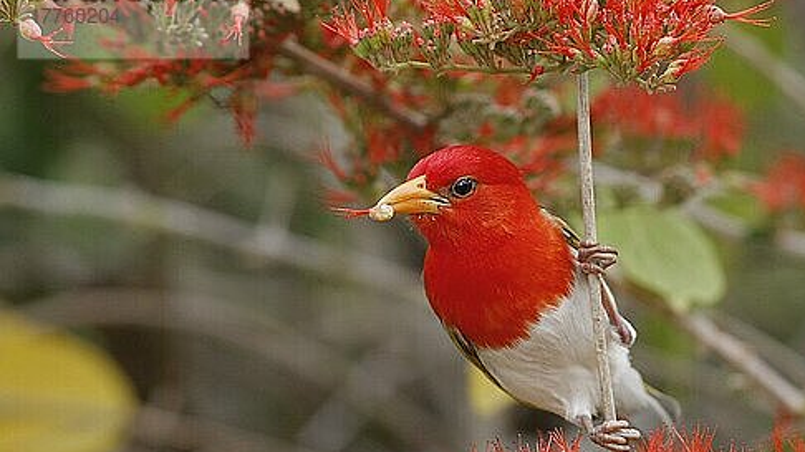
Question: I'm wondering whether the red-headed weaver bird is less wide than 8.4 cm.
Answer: yes

